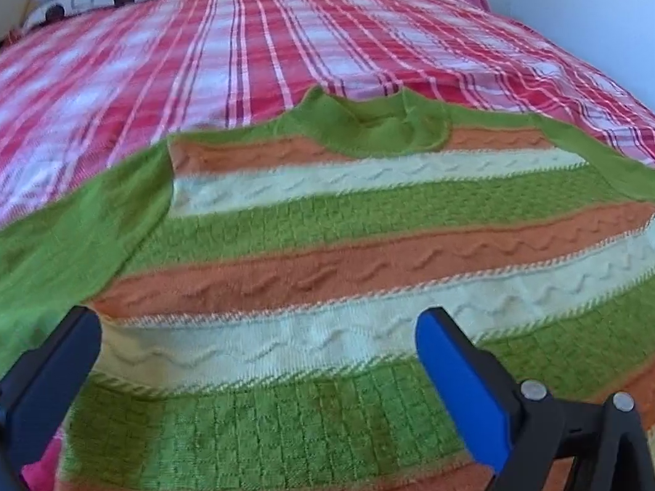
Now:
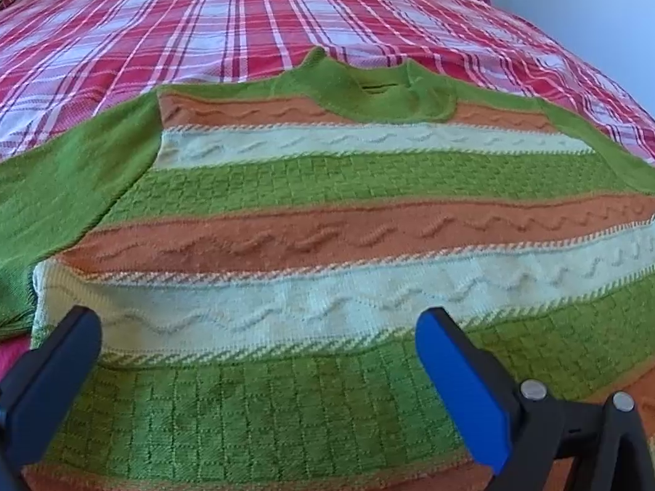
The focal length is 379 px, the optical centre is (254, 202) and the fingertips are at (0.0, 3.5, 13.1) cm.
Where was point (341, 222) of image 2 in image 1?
[339, 260]
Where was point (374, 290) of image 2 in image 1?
[368, 321]
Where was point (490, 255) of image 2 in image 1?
[476, 281]
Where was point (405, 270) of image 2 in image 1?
[396, 302]
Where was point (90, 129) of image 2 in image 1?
[107, 180]
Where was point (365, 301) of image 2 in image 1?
[360, 331]
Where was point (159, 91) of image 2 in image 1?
[169, 140]
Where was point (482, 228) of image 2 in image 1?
[469, 257]
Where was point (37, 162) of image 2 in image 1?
[61, 213]
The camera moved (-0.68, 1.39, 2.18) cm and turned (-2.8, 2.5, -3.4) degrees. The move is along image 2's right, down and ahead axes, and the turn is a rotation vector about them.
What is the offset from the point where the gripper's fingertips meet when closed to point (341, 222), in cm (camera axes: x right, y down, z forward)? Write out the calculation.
Match in image 1: (339, 260)
Lens distortion: small
Corrected for the turn = (339, 260) rotated by (2.8, -2.5, 3.4) degrees = (318, 245)
Shift in x = 318 - 341 = -23 px
Pixels from centre = 318 - 254 = 64 px
Depth = (focal length * move right - pixels from centre * move ahead) / shift = (379 * (-0.68) - 64 * 2.18) / (-23) = (-257.72 - 139.52) / (-23) = -397.24 / (-23) = 17.3 cm
Right of the camera = (x - centre x) * depth / focal length = (341 - 254) * 17.3 / 379 = 4.0 cm
Down from the camera = (y - centre y) * depth / focal length = (222 - 202) * 17.3 / 379 = 0.9 cm
Offset = (right, down, depth) - fingertips = (4.0, 0.9, 17.3) - (0.0, 3.5, 13.1) = (4.0, -2.6, 4.2) cm
Between the fingers? no
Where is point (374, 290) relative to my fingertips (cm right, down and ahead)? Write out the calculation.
Match in image 1: (368, 321)
Lens distortion: small
Corrected for the turn = (368, 321) rotated by (2.8, -2.5, 3.4) degrees = (342, 306)
Shift in x = 342 - 374 = -32 px
Pixels from centre = 342 - 254 = 88 px
Depth = (focal length * move right - pixels from centre * move ahead) / shift = (379 * (-0.68) - 88 * 2.18) / (-32) = (-257.72 - 191.84) / (-32) = -449.56 / (-32) = 14.0 cm
Right of the camera: about 4.7 cm
Down from the camera: about 3.5 cm
Offset = (right, down, depth) - fingertips = (4.7, 3.5, 14.0) - (0.0, 3.5, 13.1) = (4.7, 0.0, 0.9) cm
Between the fingers? maybe
